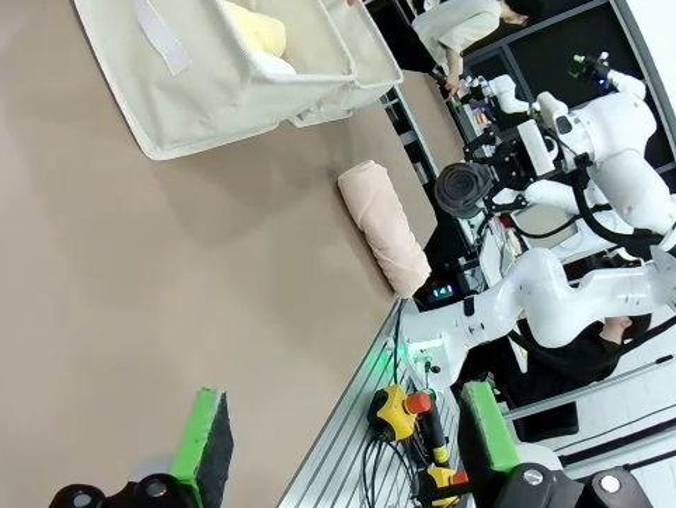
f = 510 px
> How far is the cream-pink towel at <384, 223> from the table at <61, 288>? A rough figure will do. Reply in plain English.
My estimate is 0.52 meters.
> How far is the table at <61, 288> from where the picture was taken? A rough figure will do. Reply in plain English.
It's roughly 0.31 meters from the lens.
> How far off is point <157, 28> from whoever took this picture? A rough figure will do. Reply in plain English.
Depth: 0.38 meters.
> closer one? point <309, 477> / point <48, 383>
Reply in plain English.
Looks like point <48, 383>.
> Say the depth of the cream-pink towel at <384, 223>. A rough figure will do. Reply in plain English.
The depth is 0.76 meters.
